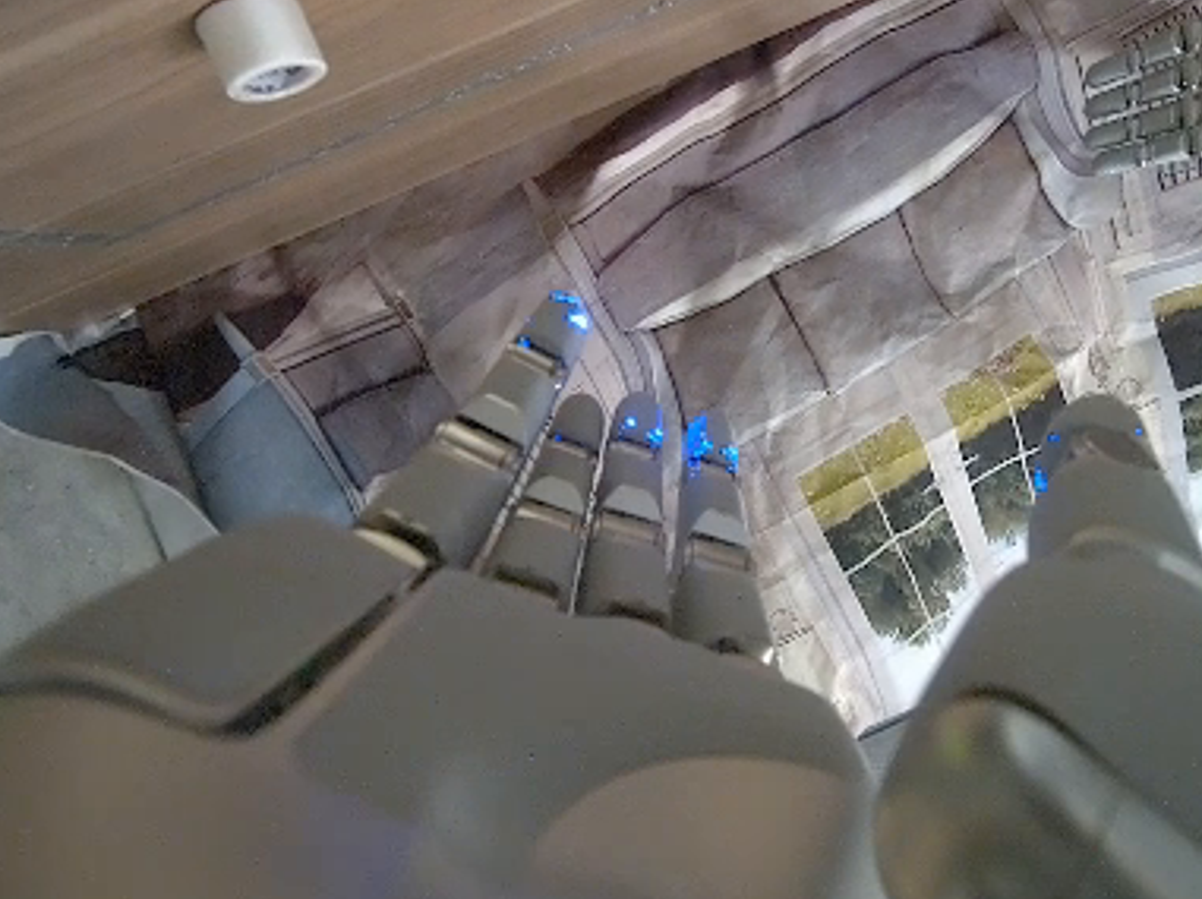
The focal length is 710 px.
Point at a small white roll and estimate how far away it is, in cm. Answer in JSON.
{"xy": [257, 33], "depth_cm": 27.9}
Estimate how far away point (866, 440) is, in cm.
82.6
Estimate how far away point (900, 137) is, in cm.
81.5
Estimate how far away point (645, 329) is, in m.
0.817
